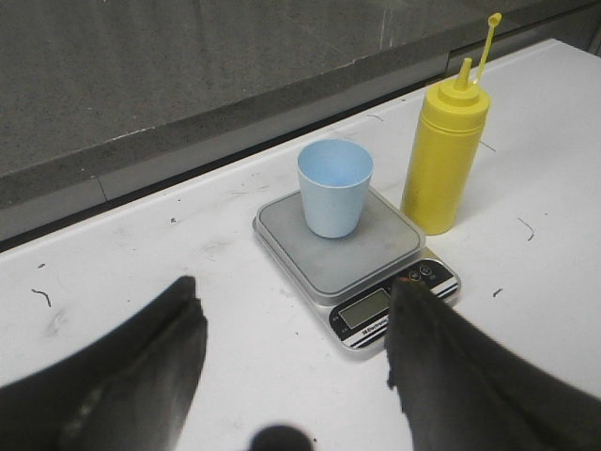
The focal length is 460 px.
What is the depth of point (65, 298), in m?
0.477
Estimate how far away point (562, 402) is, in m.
0.066
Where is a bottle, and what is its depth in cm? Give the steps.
Pixel: (455, 105)
Endpoints: (420, 111), (483, 129)
Apparent size = √((483 - 420)² + (129 - 111)²) = 66 px
Actual size ≈ 6.1 cm
Distance from the camera = focal length × actual size / apparent size = 460 × 6.1 / 66 = 42.5 cm
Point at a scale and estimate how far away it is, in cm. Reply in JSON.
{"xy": [345, 274], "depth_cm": 45.0}
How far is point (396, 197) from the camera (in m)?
0.586
